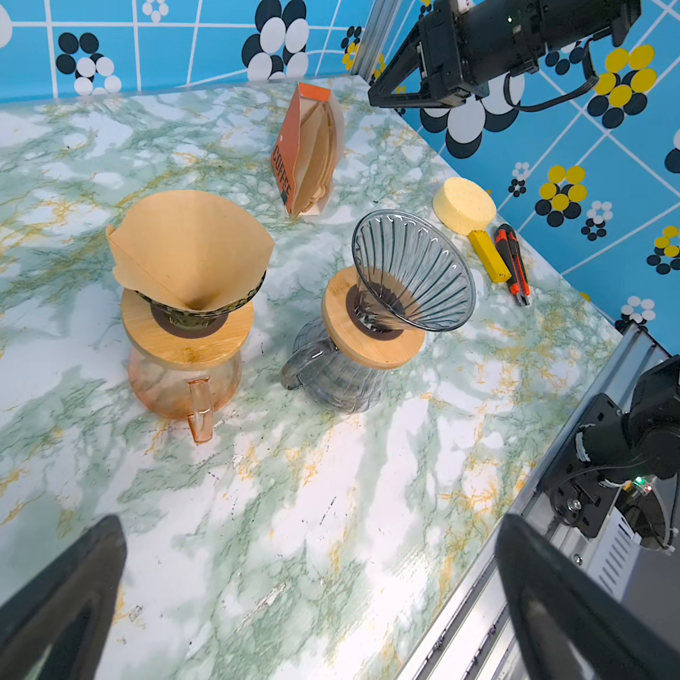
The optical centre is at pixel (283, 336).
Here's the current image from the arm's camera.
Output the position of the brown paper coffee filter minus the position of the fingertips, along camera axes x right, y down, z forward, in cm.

(-8.9, -9.9, 19.3)

